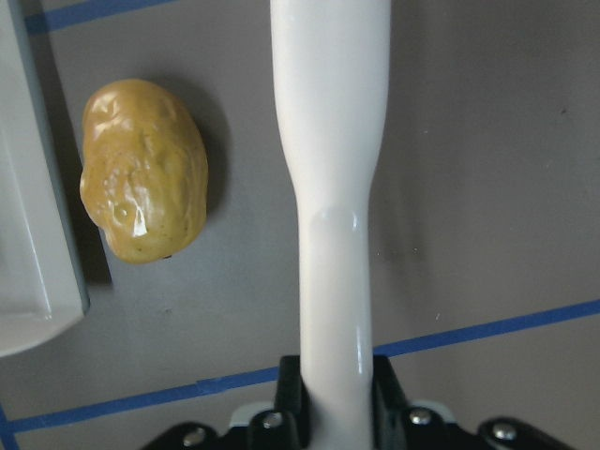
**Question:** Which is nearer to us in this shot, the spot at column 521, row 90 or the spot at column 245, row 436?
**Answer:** the spot at column 245, row 436

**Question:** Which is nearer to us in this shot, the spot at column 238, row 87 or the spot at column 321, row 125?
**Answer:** the spot at column 321, row 125

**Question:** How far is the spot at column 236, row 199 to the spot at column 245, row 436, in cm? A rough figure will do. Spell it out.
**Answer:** sixteen centimetres

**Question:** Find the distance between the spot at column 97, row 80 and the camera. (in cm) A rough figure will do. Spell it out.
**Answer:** twenty-four centimetres

